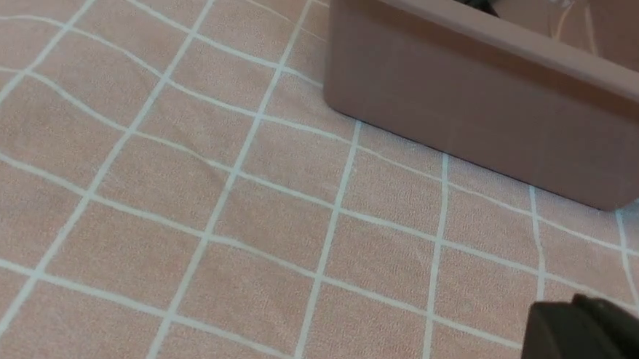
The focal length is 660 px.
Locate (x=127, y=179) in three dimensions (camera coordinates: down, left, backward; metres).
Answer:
(0.000, 0.077, -0.262)

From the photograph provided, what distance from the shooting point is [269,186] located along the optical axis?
283mm

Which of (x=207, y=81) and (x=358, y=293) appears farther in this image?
(x=207, y=81)

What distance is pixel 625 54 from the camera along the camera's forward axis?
0.420 meters

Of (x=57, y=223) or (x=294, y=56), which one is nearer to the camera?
(x=57, y=223)

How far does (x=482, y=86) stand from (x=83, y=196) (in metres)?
0.171

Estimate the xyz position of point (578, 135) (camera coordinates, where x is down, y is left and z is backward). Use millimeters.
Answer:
(-20, -116, -297)

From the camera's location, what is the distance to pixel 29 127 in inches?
10.38

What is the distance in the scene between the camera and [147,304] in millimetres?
229

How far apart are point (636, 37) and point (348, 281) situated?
0.275 m

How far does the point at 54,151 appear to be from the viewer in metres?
0.260

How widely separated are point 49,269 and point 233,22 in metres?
0.175

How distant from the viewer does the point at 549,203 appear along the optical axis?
33.2cm

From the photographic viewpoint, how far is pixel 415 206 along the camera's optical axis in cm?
30.1

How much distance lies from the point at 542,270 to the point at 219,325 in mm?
152

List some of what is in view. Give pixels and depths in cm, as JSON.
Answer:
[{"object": "box", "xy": [501, 98], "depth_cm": 28.9}]

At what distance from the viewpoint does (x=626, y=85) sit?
25.5 centimetres
